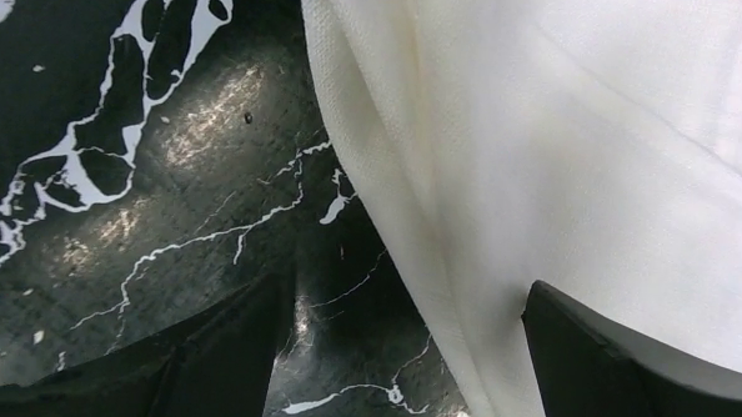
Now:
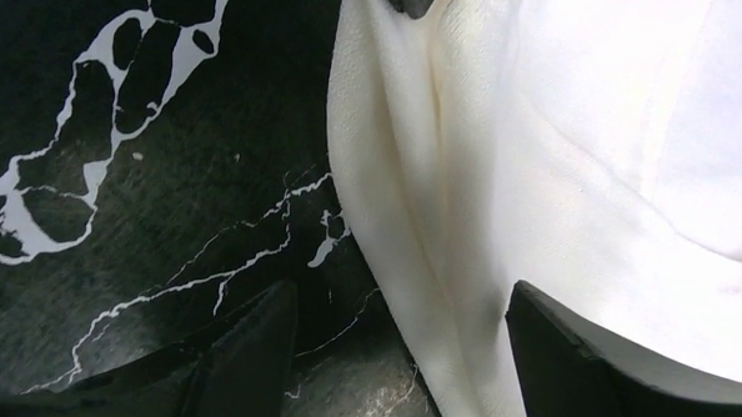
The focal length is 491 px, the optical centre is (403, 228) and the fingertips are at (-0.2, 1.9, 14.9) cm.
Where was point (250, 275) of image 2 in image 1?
[265, 229]
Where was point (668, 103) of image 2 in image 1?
out of view
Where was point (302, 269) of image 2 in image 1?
[315, 225]
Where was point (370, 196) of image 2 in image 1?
[367, 159]
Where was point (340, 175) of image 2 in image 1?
[335, 137]
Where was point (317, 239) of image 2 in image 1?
[329, 196]
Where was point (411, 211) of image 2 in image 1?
[406, 177]
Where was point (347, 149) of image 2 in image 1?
[335, 109]
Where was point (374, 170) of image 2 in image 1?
[366, 131]
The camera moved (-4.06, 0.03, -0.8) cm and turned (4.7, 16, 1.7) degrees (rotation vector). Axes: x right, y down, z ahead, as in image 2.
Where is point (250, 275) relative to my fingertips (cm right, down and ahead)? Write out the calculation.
Match in image 1: (265, 229)
Lens distortion: small
Without the rotation = (265, 229) rotated by (-4.7, -16, -1.7) degrees = (99, 279)
Shift in x = 99 - 250 = -151 px
Pixels from centre = 99 - 403 = -304 px
Depth = (focal length · move right - pixels from centre · move ahead) / shift = (491 · (-4.06) - (-304) · (-0.8)) / (-151) = (-1993.46 - 243.2) / (-151) = -2236.66 / (-151) = 14.8 cm
Right of the camera = (x - centre x) · depth / focal length = (250 - 403) · 14.8 / 491 = -4.6 cm
Down from the camera = (y - centre y) · depth / focal length = (275 - 228) · 14.8 / 491 = 1.4 cm
Offset = (right, down, depth) - fingertips = (-4.6, 1.4, 14.8) - (-0.2, 1.9, 14.9) = (-4.4, -0.5, -0.1) cm
Between the fingers? maybe
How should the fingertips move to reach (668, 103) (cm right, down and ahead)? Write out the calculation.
Match in image 1: out of view, so can't triangulate
Depth by eye ≈ 20.4 cm
Right of the camera ≈ 11.2 cm
Down from the camera ≈ -5.3 cm
Offset = (right, down, depth) - fingertips = (11.2, -5.3, 20.4) - (-0.2, 1.9, 14.9) = (11.4, -7.2, 5.5) cm
Between the fingers? no
